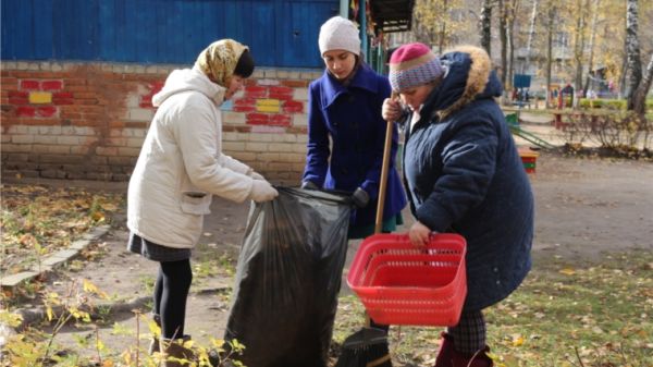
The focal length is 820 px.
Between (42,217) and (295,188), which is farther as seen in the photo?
(42,217)

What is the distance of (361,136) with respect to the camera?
3.75 m

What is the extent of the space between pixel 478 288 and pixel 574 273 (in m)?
3.34

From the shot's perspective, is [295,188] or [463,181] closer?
[463,181]

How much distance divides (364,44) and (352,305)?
7.01m

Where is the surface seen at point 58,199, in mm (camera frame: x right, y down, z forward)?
(-2712, 165, 8305)

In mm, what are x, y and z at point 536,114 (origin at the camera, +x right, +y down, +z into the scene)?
(9060, -2965, 35531)

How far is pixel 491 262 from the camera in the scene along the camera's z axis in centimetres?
305

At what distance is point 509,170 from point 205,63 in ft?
4.41

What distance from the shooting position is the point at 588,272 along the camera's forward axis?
6.19 meters

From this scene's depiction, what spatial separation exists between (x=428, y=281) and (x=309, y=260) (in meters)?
0.56

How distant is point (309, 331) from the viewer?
3.58 metres

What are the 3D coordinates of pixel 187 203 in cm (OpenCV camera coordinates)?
(-59, 8, 347)

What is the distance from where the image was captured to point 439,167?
3.04 meters

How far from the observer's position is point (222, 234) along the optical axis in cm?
729

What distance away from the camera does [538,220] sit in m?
8.71

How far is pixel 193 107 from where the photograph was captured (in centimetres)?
334

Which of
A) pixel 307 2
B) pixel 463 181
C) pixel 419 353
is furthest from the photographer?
pixel 307 2

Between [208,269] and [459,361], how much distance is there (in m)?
2.96

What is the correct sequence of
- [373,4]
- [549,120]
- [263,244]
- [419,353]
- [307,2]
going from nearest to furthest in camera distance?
[263,244] < [419,353] < [307,2] < [373,4] < [549,120]

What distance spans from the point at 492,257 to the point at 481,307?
0.66 feet

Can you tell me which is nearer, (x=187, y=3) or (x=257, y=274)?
(x=257, y=274)

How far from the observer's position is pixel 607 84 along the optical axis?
64.2 meters
